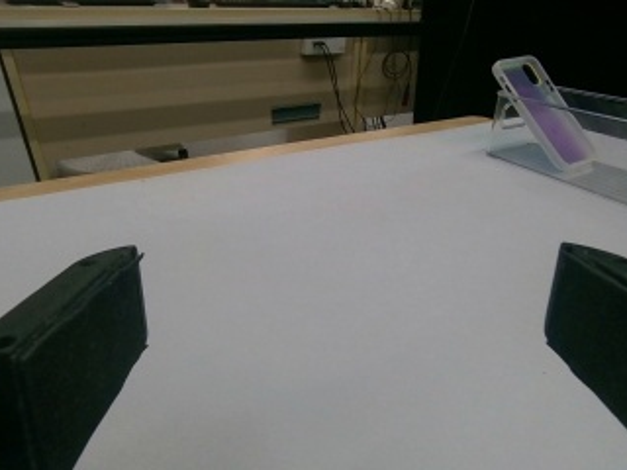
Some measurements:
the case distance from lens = 44.8 centimetres
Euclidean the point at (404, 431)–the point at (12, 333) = 16.6 centimetres
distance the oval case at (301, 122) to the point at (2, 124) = not in view
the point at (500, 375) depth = 21.4 centimetres
